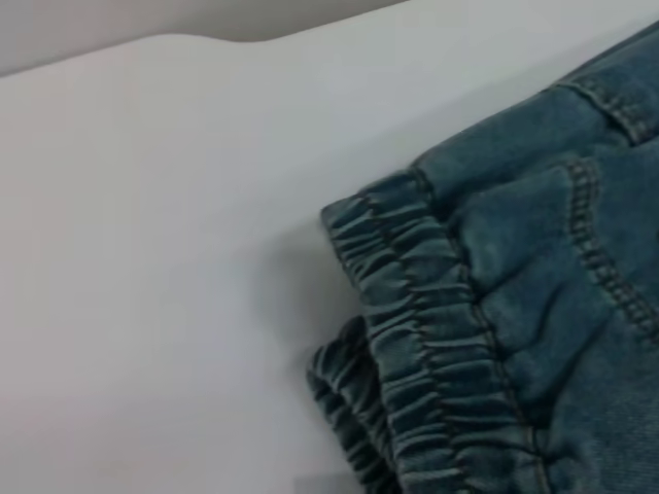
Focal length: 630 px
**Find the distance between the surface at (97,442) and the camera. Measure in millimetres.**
Maybe 236 millimetres.

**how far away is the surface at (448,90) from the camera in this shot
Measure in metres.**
Approximately 0.305 metres.

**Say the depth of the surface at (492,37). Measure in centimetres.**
It's roughly 31.9 centimetres from the lens.

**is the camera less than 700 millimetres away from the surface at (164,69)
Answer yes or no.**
yes

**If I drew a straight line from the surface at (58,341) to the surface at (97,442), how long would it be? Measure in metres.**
That's roughly 0.045 metres.

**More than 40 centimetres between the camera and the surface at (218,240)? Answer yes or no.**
no

